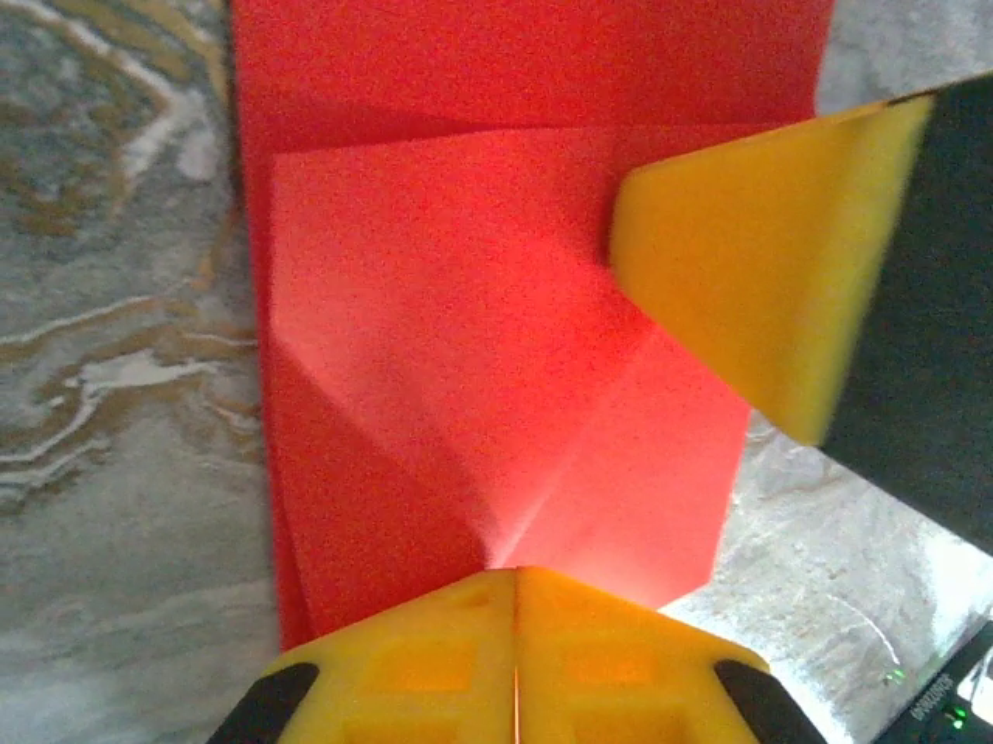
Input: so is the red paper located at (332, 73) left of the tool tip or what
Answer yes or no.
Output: yes
